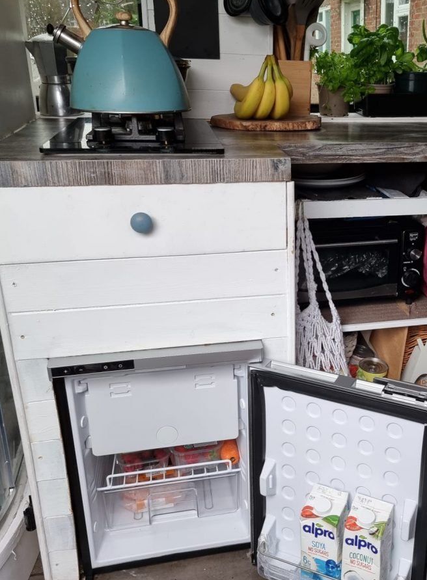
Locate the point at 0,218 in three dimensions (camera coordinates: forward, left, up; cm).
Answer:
(97, 38, 13)

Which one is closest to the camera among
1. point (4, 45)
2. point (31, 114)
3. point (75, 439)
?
point (75, 439)

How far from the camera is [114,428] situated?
122 cm

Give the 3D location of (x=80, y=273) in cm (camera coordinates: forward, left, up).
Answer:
(103, 26, 3)

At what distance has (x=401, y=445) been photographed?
1.02 m

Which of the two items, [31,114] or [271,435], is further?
[31,114]

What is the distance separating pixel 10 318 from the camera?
104 centimetres

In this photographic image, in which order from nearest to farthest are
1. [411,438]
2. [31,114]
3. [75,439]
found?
[411,438], [75,439], [31,114]

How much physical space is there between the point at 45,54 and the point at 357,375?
4.45ft

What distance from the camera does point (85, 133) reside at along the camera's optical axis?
1.30 meters

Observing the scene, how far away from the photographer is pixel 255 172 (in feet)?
3.33

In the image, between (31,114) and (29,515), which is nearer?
(29,515)

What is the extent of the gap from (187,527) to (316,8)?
1.62 meters

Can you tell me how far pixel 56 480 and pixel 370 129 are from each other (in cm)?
124

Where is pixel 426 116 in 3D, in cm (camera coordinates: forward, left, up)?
(185, -74, 60)

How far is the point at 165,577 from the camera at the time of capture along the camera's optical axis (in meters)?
1.29

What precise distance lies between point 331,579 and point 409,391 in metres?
0.43

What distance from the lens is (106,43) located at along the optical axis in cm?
105

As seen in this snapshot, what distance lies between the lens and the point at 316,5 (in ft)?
5.64

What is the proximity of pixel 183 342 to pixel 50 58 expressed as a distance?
1107 mm

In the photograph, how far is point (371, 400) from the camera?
1.00 metres

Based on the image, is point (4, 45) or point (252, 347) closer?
point (252, 347)

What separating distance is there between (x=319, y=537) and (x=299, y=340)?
0.45 metres
